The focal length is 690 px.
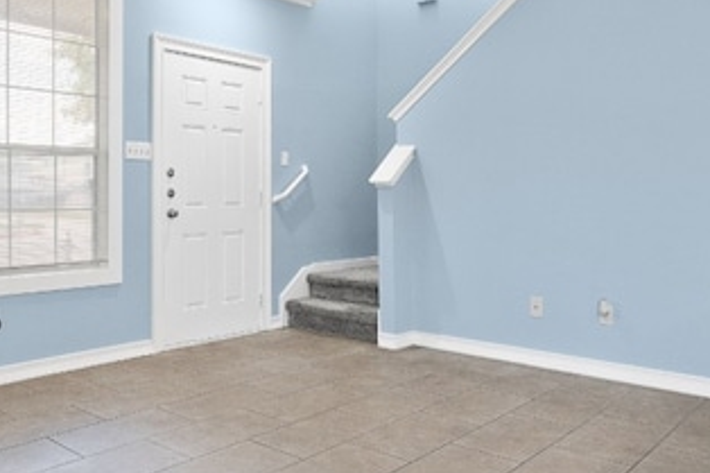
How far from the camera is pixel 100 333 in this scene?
4.22 metres

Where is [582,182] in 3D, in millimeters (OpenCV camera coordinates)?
(1312, -331, 4213)

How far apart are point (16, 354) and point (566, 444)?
9.47 feet

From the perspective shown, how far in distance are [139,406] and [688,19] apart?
3494mm

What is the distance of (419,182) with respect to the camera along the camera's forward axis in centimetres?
483

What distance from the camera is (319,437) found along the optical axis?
3094 mm

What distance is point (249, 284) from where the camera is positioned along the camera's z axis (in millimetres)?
5228

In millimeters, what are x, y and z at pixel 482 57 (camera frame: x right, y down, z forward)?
(813, -1168, 4529)

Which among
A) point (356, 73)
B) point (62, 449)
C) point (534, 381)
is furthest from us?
point (356, 73)

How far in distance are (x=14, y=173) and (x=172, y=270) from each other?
127 centimetres

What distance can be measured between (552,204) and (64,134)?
299cm

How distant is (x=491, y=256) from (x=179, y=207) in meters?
2.11

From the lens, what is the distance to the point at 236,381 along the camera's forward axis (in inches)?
155

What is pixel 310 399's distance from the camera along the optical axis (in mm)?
3639

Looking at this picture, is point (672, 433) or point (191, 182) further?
point (191, 182)

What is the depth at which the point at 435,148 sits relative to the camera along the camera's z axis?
477 cm

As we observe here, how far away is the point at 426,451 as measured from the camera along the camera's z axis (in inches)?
117

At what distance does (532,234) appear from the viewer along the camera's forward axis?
442 centimetres

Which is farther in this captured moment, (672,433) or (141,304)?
(141,304)

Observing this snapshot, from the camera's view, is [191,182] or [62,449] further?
[191,182]

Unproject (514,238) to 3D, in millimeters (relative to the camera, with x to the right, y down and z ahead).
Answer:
(980, 1, 4492)

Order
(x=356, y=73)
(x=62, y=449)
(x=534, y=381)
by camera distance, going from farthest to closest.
(x=356, y=73), (x=534, y=381), (x=62, y=449)

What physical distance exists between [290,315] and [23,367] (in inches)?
85.0
